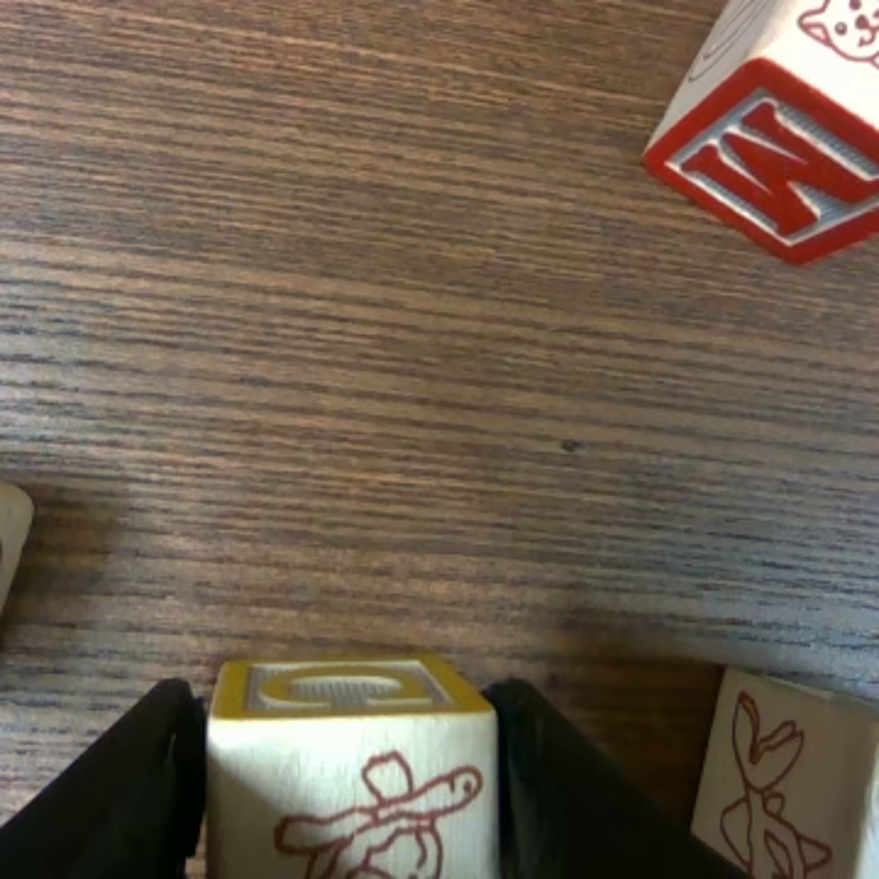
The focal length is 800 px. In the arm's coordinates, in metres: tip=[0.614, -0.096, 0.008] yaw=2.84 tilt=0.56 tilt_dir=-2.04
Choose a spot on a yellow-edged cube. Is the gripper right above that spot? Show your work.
Yellow-edged cube: pixel (352, 794)
Spot straight below the gripper: (346, 722)
Error right in the picture ≈ -0.002 m
Error up in the picture ≈ -0.002 m
Picture right, in the arm's axes = (cos(yaw), sin(yaw)) = (cos(2.84), sin(2.84)) = (-0.955, 0.297)
Picture up, in the arm's axes = (-sin(yaw), cos(yaw)) = (-0.297, -0.955)
Move = error right × picture right + error up × picture up = -0.002 × (-0.955, 0.297) + (-0.002) × (-0.297, -0.955) = (0.003, 0.001) m
New position = tip + move = (0.614, -0.096) + (0.003, 0.001) = (0.617, -0.095) m
Distance to move = √(0.003² + 0.001²) = 0.003 m
Lined up (within 0.02 m)? 0.003 < 0.02, so yes
